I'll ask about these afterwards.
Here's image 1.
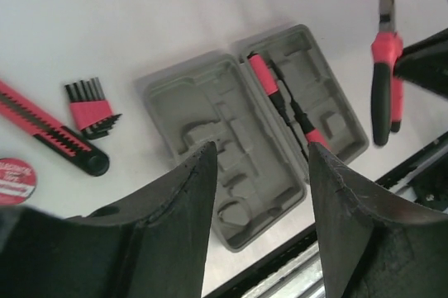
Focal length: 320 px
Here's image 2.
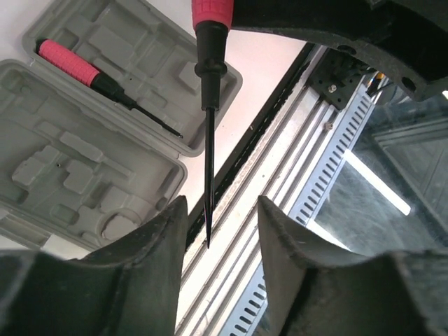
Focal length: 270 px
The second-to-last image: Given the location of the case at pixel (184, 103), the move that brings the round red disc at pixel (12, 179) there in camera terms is 12.5 centimetres to the right, 6.8 centimetres up and 9.2 centimetres forward.
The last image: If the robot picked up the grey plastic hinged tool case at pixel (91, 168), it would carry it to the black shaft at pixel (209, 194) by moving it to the right in the frame.
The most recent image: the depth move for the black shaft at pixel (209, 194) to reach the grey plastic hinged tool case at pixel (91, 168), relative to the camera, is farther
